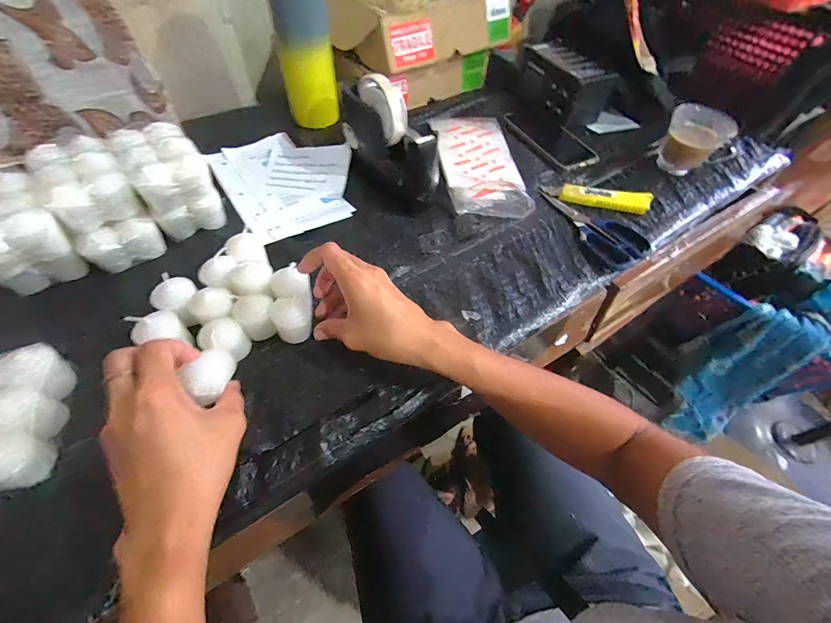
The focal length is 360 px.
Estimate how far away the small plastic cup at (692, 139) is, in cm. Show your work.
Edge pixels: (703, 105), (677, 175)
Physical size ≈ 11.7 cm
Apparent size = √((703 - 677)² + (175 - 105)²) = 75 px
Distance from the camera = focal length · physical size / apparent size = 360 · 11.7 / 75 = 56.2 cm
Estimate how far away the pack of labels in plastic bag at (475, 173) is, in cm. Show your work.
Edge pixels: (467, 117), (497, 217)
Physical size ≈ 15.9 cm
Apparent size = √((497 - 467)² + (217 - 117)²) = 104 px
Distance from the camera = focal length · physical size / apparent size = 360 · 15.9 / 104 = 55.0 cm
